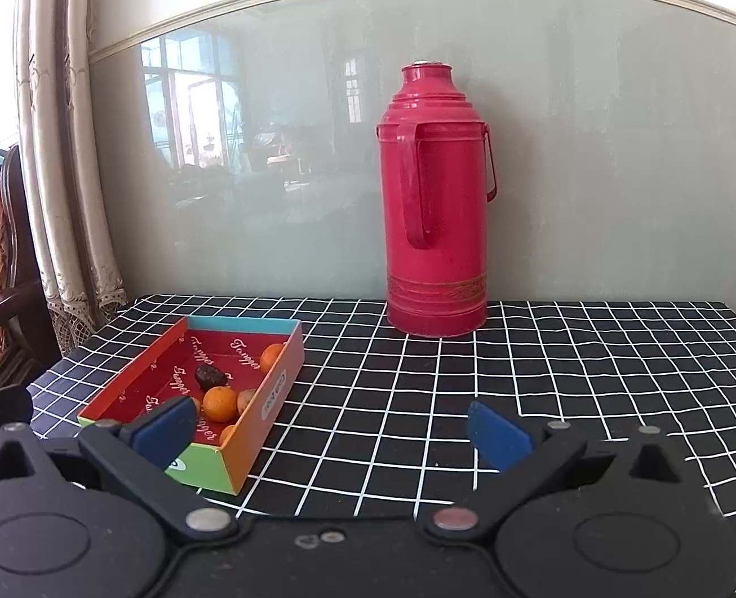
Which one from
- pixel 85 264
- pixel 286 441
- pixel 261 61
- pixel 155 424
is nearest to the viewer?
pixel 155 424

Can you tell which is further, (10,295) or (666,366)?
(10,295)

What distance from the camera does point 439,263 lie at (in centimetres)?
52.4

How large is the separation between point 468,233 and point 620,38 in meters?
0.430

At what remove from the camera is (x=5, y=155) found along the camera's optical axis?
2.094ft

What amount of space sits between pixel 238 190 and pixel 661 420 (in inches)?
27.94

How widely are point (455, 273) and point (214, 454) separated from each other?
1.194ft

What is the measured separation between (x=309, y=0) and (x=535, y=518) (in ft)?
2.372

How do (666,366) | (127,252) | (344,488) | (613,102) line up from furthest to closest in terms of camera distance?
(127,252)
(613,102)
(666,366)
(344,488)

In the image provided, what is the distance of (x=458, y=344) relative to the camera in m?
0.536

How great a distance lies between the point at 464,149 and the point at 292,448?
38.2cm

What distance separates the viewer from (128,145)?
0.695 meters

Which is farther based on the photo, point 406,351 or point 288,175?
point 288,175

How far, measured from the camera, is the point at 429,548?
0.168ft

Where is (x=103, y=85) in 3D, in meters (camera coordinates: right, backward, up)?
(-0.533, -0.655, 0.444)

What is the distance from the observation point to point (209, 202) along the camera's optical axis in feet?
2.325

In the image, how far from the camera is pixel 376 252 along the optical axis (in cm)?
68.5

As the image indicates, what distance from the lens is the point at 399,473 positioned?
33.7 centimetres

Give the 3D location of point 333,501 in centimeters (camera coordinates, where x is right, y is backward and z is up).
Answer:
(-2.6, -30.9, -16.2)

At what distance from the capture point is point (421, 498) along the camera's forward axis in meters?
0.307

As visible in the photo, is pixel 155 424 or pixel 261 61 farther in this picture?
pixel 261 61

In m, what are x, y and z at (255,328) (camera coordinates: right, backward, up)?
(-0.140, -0.510, -0.037)

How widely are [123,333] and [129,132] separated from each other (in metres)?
0.403
